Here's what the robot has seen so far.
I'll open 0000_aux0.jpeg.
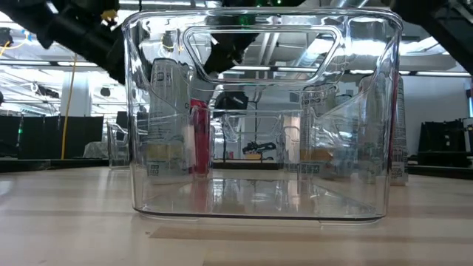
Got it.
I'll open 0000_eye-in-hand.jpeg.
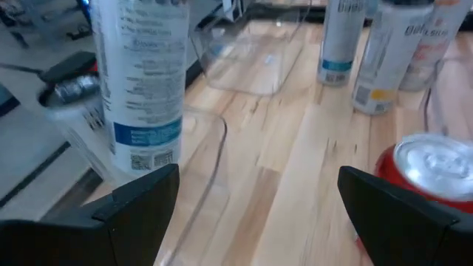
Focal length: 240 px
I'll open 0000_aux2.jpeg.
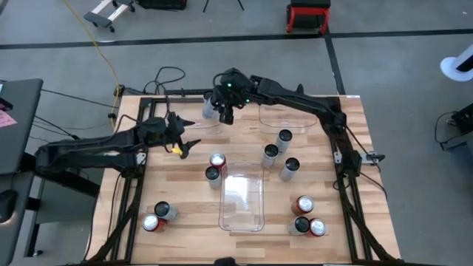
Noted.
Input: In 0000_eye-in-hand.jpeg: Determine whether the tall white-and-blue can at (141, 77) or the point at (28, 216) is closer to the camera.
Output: the tall white-and-blue can at (141, 77)
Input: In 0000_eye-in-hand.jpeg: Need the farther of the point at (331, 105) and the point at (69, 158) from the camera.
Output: the point at (69, 158)
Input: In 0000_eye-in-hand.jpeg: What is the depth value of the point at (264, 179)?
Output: 30.8 cm
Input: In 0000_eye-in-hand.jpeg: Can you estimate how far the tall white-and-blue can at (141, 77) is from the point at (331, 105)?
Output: 32.1 cm
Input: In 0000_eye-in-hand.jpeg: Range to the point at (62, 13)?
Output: 288.5 cm
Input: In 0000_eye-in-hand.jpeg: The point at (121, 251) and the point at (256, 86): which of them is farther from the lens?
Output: the point at (256, 86)
